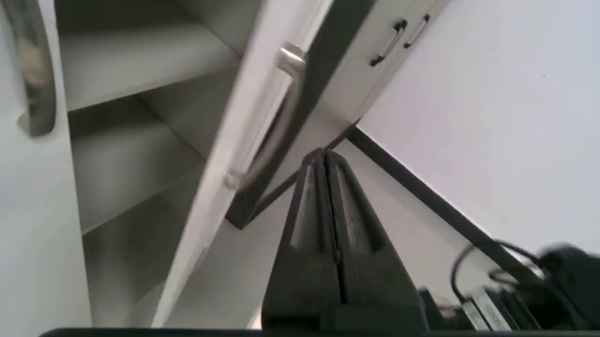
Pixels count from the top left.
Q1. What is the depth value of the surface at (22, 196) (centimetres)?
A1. 21.0 cm.

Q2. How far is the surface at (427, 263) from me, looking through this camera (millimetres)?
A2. 1210 mm.

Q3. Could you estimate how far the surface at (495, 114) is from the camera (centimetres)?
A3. 114.1 cm.

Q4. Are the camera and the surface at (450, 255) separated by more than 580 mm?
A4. Yes.

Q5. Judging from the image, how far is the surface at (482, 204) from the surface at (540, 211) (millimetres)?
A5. 208 mm.

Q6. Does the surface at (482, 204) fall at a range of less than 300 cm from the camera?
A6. Yes.

